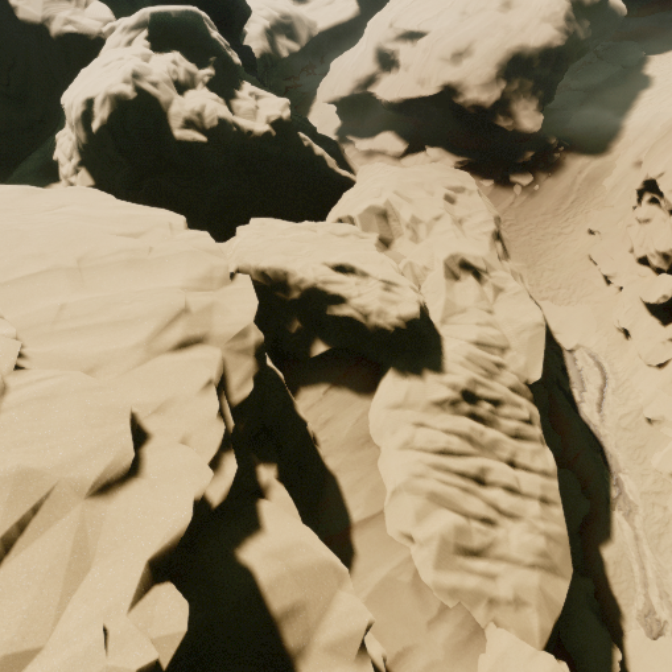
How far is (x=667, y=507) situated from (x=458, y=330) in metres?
8.57

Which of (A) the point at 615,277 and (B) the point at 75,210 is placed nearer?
(B) the point at 75,210

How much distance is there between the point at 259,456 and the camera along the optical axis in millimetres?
8214

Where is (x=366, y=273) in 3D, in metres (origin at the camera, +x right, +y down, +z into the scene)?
(0.85, -1.77, 12.52)

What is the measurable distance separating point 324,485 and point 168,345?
16.4ft

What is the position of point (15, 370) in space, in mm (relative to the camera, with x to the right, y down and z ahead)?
(-4905, 533, 6130)

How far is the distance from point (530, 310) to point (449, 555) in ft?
28.5

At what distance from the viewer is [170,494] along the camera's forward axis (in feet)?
18.0

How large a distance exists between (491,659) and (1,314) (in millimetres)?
11476

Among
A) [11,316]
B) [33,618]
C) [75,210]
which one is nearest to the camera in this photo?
[33,618]

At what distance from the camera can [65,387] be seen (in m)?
6.00

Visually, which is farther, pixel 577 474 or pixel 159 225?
pixel 577 474

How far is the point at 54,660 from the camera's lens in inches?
154

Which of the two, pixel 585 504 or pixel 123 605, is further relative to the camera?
pixel 585 504

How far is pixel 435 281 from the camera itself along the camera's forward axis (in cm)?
1421

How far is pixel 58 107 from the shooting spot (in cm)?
1834

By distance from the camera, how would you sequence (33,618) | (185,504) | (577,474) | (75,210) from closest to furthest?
(33,618)
(185,504)
(75,210)
(577,474)

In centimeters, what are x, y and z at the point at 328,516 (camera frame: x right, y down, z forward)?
(-20, 419, 953)

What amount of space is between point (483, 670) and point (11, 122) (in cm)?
2515

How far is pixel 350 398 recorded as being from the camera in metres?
11.4

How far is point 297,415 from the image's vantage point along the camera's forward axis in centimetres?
1031

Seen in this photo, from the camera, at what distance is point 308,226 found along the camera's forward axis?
46.1ft

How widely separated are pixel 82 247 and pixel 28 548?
6.67 meters
